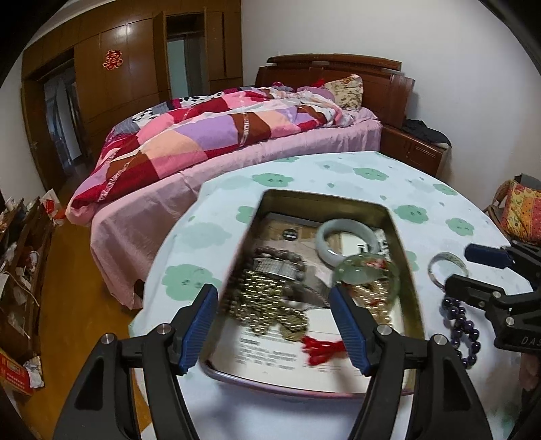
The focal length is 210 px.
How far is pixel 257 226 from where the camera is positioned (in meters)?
0.237

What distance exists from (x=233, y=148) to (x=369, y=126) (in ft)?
3.541

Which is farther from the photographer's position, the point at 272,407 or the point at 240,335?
the point at 240,335

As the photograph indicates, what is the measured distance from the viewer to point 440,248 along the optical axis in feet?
0.726

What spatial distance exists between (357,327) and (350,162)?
0.377 m

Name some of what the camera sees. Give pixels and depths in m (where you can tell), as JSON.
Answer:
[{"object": "red tassel", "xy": [323, 348], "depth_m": 0.136}, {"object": "pale bangle", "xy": [348, 245]}, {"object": "open tin", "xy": [399, 255], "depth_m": 0.174}]

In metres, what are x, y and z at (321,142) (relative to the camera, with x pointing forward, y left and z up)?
(1.027, -0.262, 0.490)

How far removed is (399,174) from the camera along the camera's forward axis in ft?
1.172

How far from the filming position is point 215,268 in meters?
0.201

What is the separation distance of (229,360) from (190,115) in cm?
109.5

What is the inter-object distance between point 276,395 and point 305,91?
1.707 meters

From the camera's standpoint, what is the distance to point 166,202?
0.669m

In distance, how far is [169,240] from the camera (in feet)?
0.859

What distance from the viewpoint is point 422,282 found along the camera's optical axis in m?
0.188

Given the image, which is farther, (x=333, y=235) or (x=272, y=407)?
(x=333, y=235)

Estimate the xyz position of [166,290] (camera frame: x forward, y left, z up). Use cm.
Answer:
(17.9, 10.4, -5.5)

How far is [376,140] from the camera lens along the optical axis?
1.350 meters

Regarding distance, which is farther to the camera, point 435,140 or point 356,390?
point 435,140
